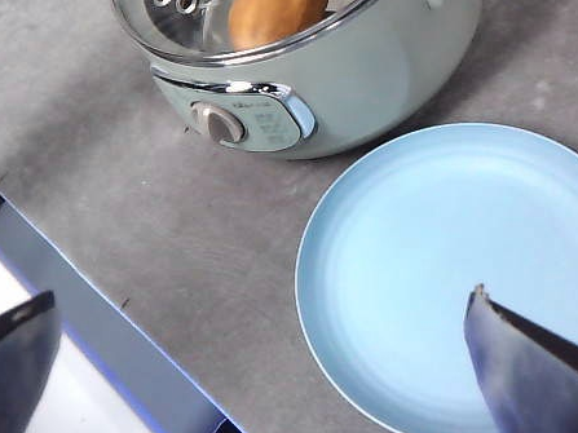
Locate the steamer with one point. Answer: 358,56
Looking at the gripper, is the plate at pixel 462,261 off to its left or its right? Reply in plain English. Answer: With respect to the fingers, the plate at pixel 462,261 is located on the right.
